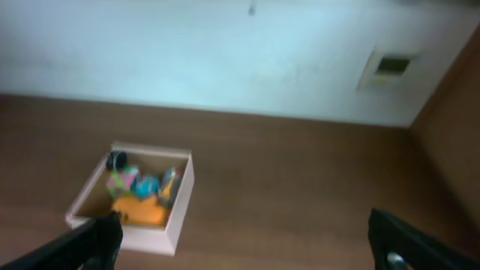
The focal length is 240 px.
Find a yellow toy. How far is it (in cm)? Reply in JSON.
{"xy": [140, 212], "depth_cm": 48.6}
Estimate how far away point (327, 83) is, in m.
0.76
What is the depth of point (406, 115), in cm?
81.6
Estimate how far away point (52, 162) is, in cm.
65.4
